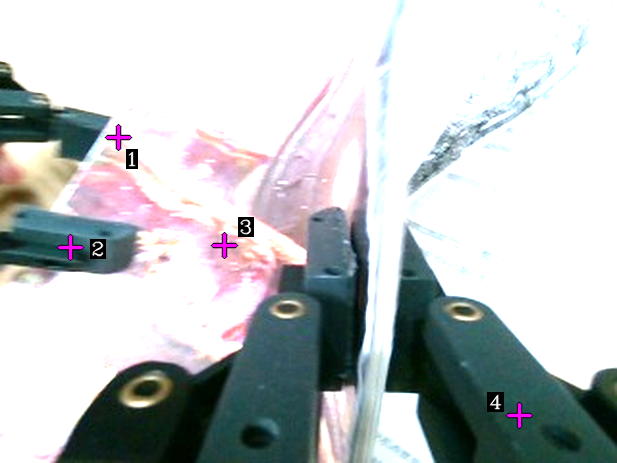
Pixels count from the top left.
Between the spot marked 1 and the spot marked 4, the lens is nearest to the spot marked 4.
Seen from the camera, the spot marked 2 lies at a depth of 0.147 m.
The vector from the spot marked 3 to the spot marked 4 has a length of 0.130 m.
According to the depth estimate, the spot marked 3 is 0.162 m from the camera.
